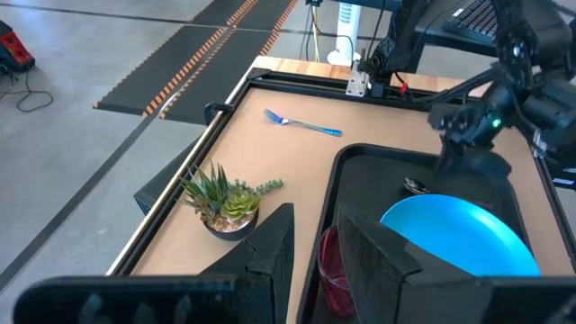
How far away along the pointing direction is the cup from the gripper fingertips?
Answer: The along-axis distance from the fingertips to the cup works out to 318 mm.
Does the cup lie left or right of the jaws?
Answer: Horizontally, the cup is offset from the gripper to the right.
Which vertical adjustment, up or down in the camera picture, aims the jaws straight at the cup?
Answer: To point straight at the cup, the robot's hand shifts in its camera picture down.
